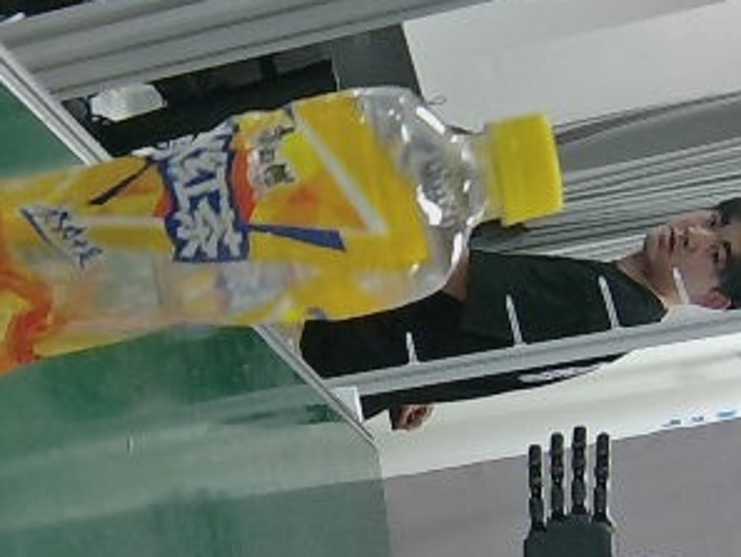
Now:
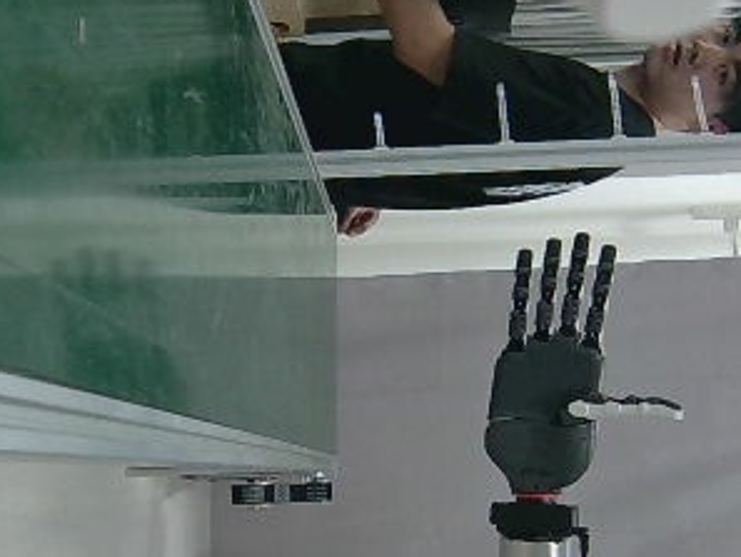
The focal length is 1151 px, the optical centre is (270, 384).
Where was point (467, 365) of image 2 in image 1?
[515, 540]
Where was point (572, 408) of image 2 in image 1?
out of view
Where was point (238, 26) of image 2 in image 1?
[250, 354]
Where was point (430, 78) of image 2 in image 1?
[454, 296]
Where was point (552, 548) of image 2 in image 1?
out of view
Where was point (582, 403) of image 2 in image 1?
out of view
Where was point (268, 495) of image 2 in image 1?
out of view
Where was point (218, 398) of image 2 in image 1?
out of view
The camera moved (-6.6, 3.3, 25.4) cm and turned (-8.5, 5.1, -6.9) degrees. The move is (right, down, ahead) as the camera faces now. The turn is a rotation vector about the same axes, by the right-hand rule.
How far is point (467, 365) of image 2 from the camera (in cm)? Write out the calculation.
Same point in image 1: (515, 540)
Lens distortion: small
Without the rotation = (515, 540) rotated by (8.5, -5.1, 6.9) degrees = (398, 389)
Shift in x = 398 − 467 = -69 px
Pixels from centre = 398 − 270 = 128 px
Depth = (focal length × move right − pixels from centre × move ahead) / shift = (1151 × (-6.6) − 128 × 25.4) / (-69) = (-7596.6 − 3251.2) / (-69) = -10847.8 / (-69) = 157.2 cm
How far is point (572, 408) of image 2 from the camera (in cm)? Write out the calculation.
Same point in image 1: out of view, so can't triangulate
Estimated depth ≈ 117.7 cm
